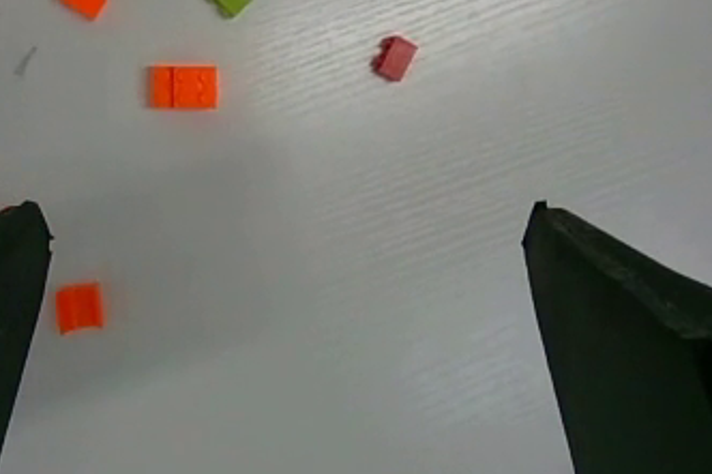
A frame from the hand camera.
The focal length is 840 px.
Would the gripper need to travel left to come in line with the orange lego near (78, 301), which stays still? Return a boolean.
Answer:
true
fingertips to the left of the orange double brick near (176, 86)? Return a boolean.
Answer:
false
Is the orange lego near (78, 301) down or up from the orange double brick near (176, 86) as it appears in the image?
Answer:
down
